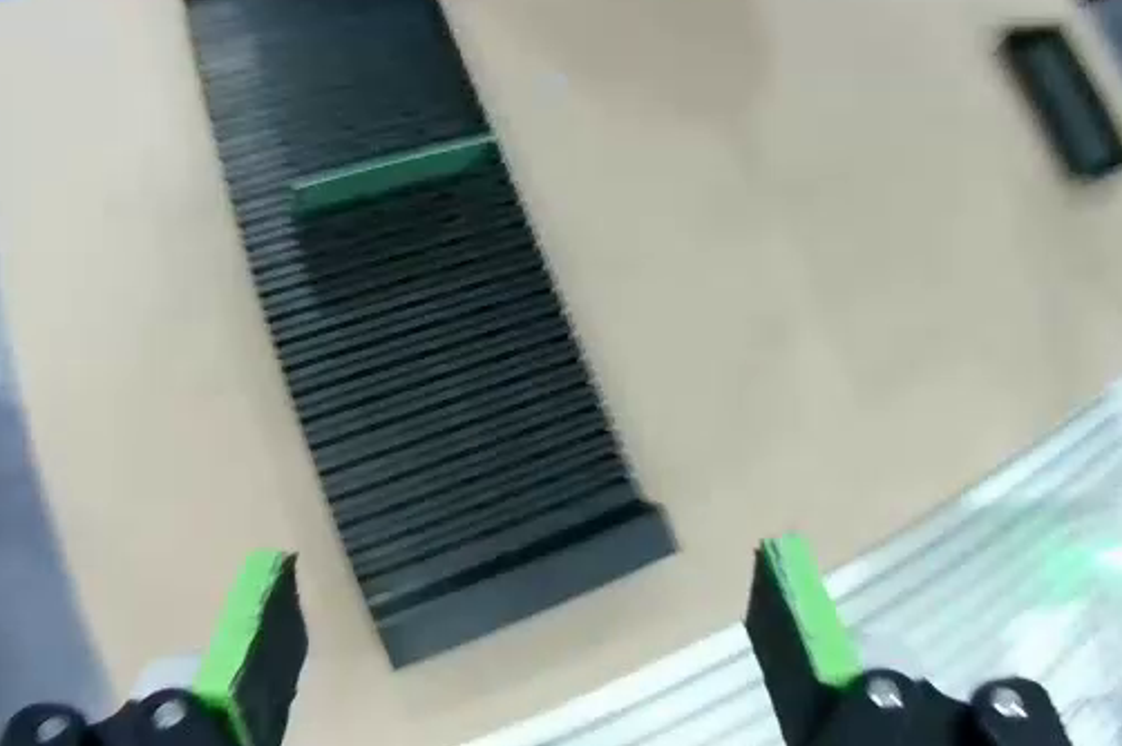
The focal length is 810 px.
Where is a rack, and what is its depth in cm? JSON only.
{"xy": [410, 269], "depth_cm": 47.4}
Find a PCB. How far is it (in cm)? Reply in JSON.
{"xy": [394, 175], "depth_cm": 46.6}
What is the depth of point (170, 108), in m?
0.48
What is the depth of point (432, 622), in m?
0.41
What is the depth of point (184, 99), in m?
0.49
